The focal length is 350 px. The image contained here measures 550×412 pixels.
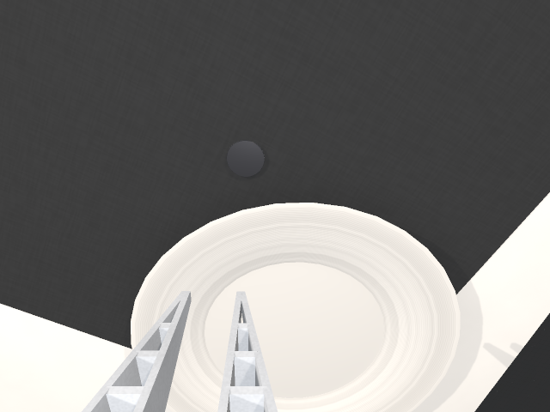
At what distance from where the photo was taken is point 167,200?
0.23 m

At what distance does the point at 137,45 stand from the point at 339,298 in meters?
0.21

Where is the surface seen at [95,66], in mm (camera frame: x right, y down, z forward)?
(-101, -78, 196)

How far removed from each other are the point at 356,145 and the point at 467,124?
67mm

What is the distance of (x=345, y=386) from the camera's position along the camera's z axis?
11.79 inches

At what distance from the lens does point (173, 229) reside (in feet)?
0.79

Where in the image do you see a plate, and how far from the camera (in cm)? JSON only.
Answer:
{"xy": [310, 309], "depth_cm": 26.5}

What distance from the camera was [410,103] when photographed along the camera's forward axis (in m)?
0.21

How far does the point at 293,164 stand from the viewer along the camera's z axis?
8.71 inches

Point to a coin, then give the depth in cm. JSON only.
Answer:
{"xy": [245, 158], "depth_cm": 21.7}

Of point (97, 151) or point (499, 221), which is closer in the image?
point (97, 151)

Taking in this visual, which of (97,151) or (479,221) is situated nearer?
(97,151)

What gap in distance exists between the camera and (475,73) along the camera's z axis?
200 mm

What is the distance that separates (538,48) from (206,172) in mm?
203

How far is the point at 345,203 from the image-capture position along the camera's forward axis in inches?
9.17

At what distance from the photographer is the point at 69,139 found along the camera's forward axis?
21.3 cm

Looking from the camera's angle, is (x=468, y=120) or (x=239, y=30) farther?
(x=468, y=120)

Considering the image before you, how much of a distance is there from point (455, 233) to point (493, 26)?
12.9 cm

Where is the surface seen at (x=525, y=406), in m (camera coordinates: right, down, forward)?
(1.089, 0.872, 1.520)
